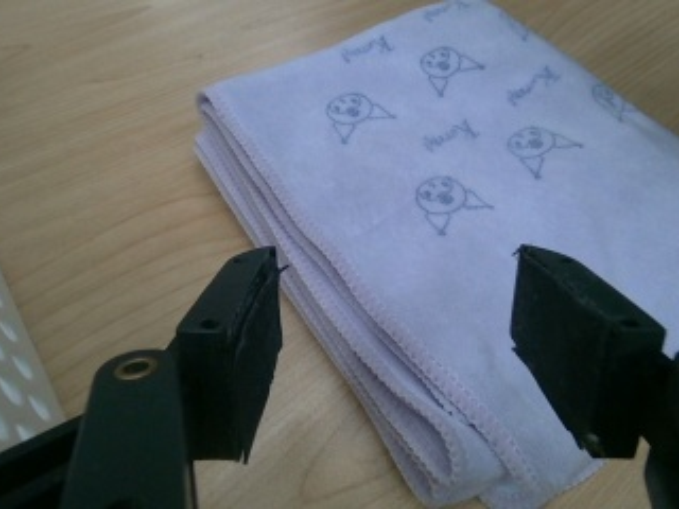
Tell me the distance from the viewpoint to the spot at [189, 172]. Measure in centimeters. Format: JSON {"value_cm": 21.2}
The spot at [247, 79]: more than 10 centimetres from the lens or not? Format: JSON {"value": true}
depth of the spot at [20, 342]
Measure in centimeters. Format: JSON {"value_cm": 15.3}
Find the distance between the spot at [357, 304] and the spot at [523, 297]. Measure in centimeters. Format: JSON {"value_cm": 6.4}
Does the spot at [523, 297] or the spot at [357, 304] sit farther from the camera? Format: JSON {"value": "spot at [357, 304]"}
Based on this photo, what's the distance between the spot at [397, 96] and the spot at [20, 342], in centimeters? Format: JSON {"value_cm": 17.2}
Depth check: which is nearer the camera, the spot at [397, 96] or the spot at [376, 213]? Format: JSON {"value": "spot at [376, 213]"}
